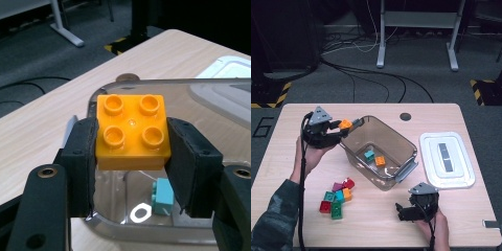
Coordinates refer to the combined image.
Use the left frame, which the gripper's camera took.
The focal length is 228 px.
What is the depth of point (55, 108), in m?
0.422
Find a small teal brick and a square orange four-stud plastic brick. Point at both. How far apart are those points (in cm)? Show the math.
Small teal brick: pixel (162, 195), depth: about 25.7 cm
Square orange four-stud plastic brick: pixel (131, 124), depth: about 10.6 cm
Offset in the image plane: about 9.2 cm
Depth offset = 25.7 - 10.6 = 15.1 cm
Straight-line distance = sqrt(offset in the image plane^2 + depth offset^2) = sqrt(9.2^2 + 15.1^2) = 17.7 cm
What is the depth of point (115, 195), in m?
0.295
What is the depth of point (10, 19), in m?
2.018
